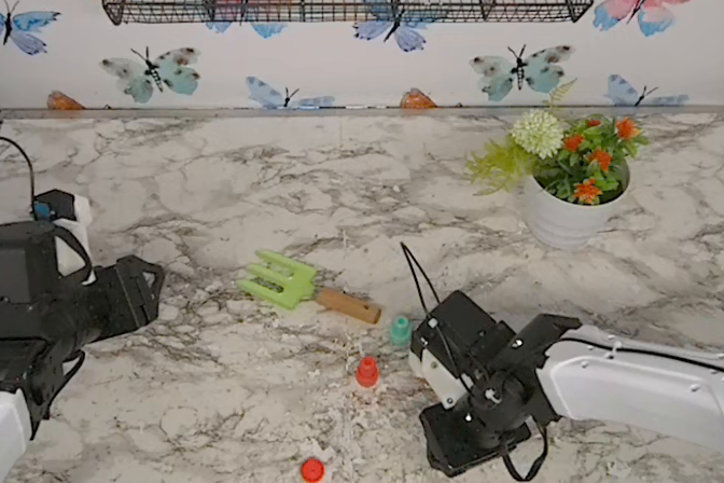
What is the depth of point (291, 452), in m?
0.91
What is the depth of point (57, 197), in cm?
76.1
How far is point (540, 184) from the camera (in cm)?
100.0
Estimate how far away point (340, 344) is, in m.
0.99
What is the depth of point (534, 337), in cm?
67.7
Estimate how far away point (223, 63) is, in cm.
120.8
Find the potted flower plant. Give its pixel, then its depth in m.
(570, 171), 0.993 m
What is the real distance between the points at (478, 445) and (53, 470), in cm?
46.4
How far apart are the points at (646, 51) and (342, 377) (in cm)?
66.0
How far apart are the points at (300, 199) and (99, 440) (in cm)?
41.0
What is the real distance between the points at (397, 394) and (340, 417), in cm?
7.1
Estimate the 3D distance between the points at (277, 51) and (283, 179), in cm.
19.2
